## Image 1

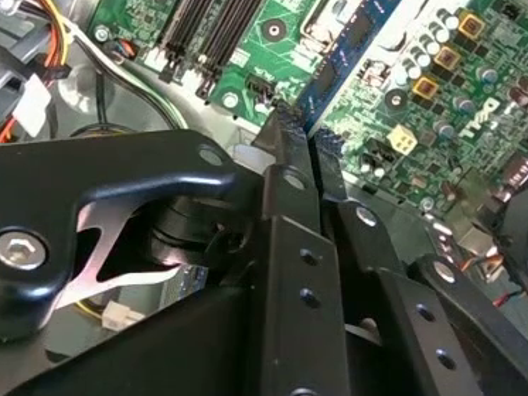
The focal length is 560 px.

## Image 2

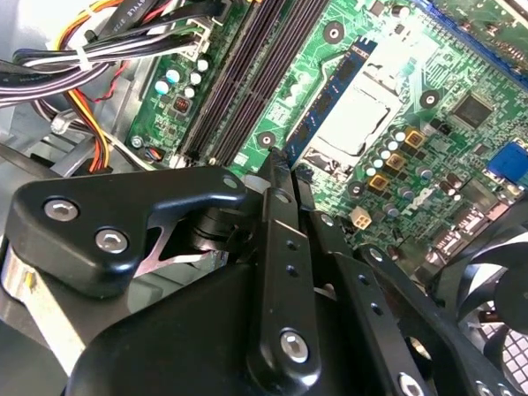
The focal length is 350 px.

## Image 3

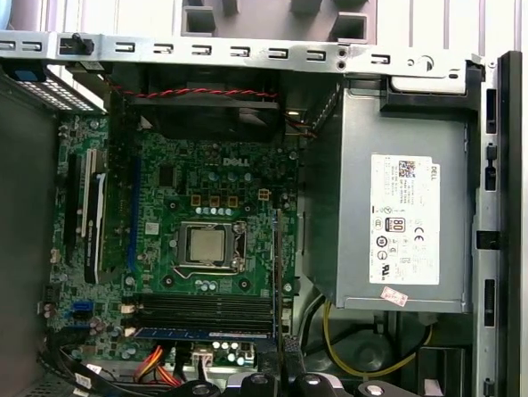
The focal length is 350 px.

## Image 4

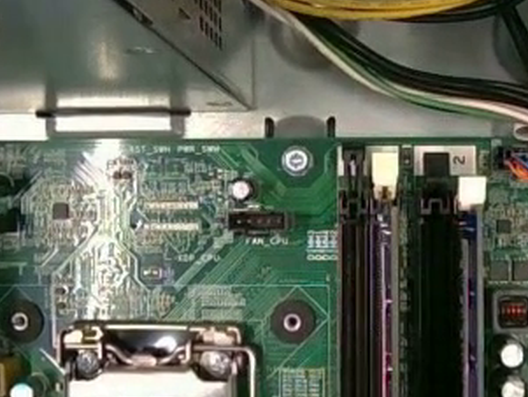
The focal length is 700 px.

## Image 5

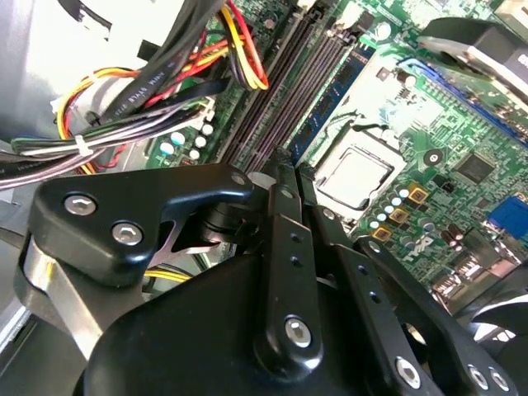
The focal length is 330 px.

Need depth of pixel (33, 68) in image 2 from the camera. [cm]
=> 13.9 cm
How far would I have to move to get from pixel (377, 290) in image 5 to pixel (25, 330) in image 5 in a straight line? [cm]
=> 20.9 cm
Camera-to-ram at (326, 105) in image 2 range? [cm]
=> 17.4 cm
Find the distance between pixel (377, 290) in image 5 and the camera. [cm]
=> 8.6 cm
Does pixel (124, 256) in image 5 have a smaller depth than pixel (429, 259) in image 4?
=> Yes
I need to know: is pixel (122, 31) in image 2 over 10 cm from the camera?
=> Yes
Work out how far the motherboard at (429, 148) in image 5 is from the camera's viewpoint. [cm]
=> 20.2 cm
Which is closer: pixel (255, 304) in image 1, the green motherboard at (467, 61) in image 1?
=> Pixel (255, 304) in image 1
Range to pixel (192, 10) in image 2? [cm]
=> 15.0 cm
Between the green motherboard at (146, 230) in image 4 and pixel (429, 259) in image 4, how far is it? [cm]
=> 7.7 cm
